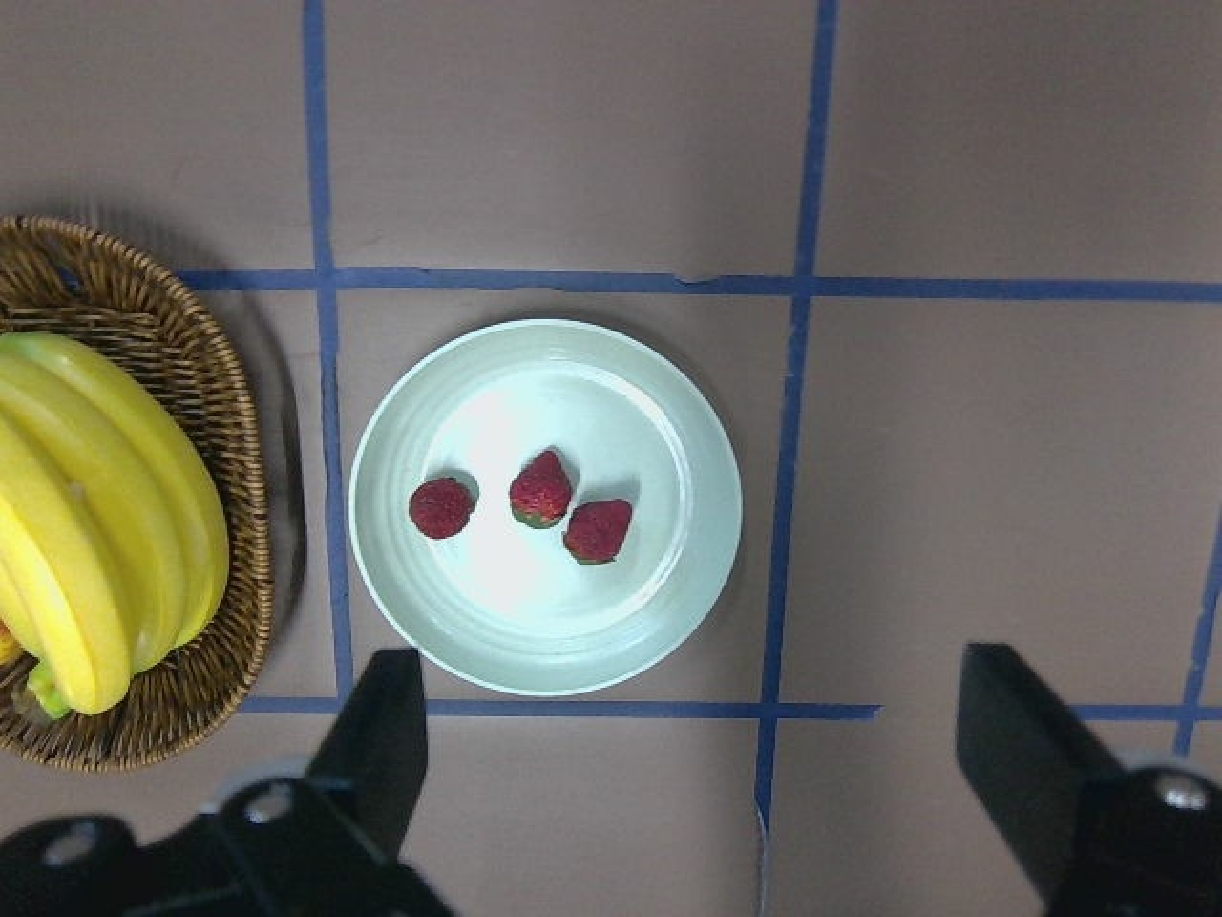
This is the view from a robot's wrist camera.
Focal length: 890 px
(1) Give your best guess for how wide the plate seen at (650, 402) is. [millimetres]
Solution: 197 millimetres
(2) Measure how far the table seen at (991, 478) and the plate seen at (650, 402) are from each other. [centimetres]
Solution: 18.6 centimetres
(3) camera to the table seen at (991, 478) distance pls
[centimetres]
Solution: 47.0 centimetres
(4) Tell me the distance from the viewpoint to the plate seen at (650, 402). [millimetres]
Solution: 446 millimetres
